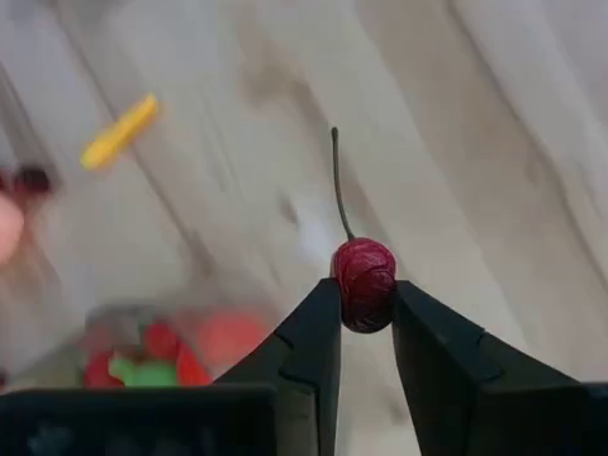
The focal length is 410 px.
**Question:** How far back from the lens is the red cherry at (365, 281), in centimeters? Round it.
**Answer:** 10 centimeters

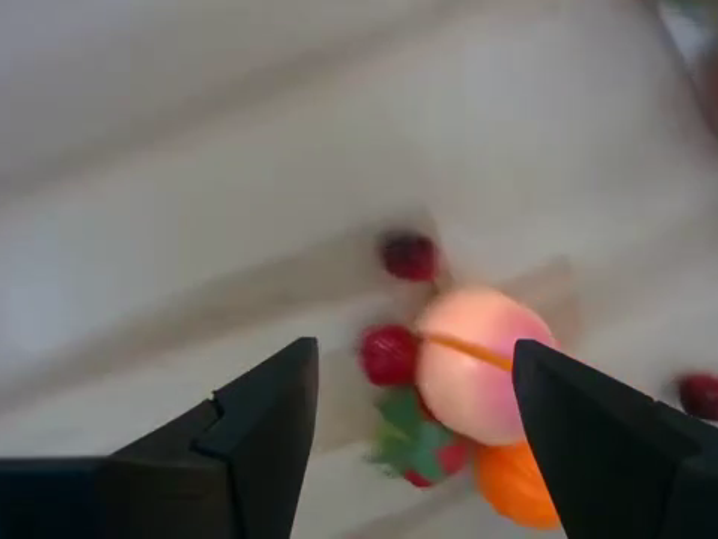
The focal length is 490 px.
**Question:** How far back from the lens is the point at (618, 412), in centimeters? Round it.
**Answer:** 7 centimeters

